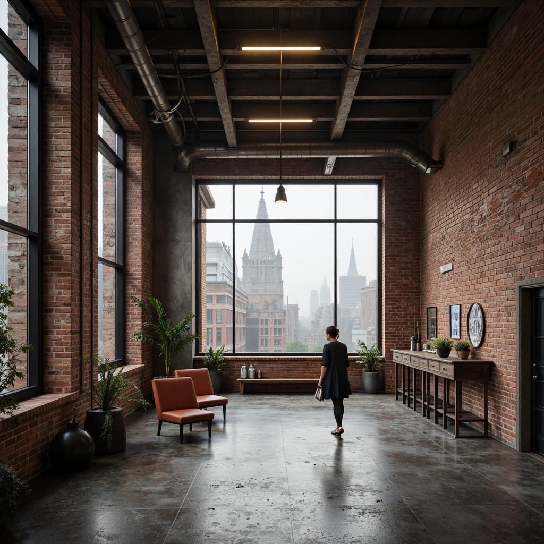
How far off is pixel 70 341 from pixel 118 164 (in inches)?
181

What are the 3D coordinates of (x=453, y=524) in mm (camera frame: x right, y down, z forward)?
(1413, 1957, 4000)

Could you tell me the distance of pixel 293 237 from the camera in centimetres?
1182

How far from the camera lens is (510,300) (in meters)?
6.55

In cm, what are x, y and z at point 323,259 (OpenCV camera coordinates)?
(117, -29, 1178)

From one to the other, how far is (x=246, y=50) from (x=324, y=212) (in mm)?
5776

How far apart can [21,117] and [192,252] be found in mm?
5448

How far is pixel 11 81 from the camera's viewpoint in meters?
5.69

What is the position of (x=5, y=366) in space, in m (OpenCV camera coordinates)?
(-2.86, 1.01, 5.51)

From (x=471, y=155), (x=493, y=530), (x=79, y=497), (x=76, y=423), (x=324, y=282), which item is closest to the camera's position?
(x=493, y=530)

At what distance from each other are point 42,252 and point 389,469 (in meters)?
4.61

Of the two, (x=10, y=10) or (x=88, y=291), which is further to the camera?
(x=88, y=291)

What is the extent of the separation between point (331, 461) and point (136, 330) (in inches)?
201

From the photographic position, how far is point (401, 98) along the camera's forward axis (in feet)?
29.7

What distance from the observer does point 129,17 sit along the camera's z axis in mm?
6051

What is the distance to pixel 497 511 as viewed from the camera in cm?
425

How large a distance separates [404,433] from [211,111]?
6.72m

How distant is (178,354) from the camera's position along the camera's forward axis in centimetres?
1084

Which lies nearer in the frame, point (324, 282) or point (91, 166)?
point (91, 166)

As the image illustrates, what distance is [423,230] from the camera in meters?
11.0

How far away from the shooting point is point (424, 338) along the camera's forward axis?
10.7 metres

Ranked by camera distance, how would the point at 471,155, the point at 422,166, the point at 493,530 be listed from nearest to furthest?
1. the point at 493,530
2. the point at 471,155
3. the point at 422,166

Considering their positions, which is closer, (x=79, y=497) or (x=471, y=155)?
(x=79, y=497)
